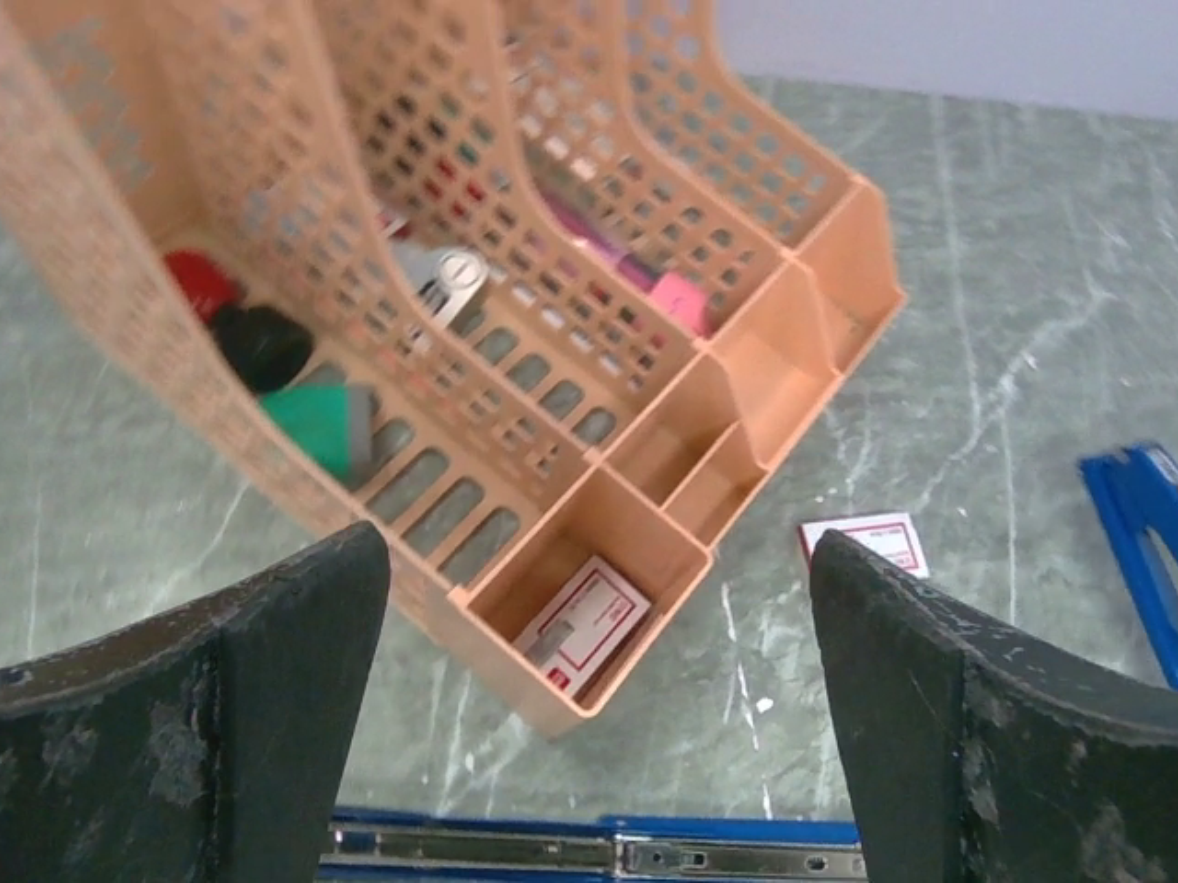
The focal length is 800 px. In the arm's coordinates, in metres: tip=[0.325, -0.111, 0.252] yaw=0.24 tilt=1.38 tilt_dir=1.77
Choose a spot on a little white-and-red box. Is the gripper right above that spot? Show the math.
Little white-and-red box: at (580, 630)
Spot straight below the gripper: (479, 728)
Error right in the picture ≈ 0.041 m
Error up in the picture ≈ 0.044 m
Picture right, in the arm's axes = (cos(yaw), sin(yaw)) = (cos(0.24), sin(0.24)) = (0.971, 0.238)
Picture up, in the arm's axes = (-sin(yaw), cos(yaw)) = (-0.238, 0.971)
Move = error right · picture right + error up · picture up = 0.041 · (0.971, 0.238) + 0.044 · (-0.238, 0.971) = (0.029, 0.052) m
Goal = tip + move = (0.325, -0.111) + (0.029, 0.052) = (0.354, -0.059) m
Length of the move = √(0.029² + 0.052²) = 0.060 m
Lined up (within 0.02 m)? 0.060 ≥ 0.02, so no
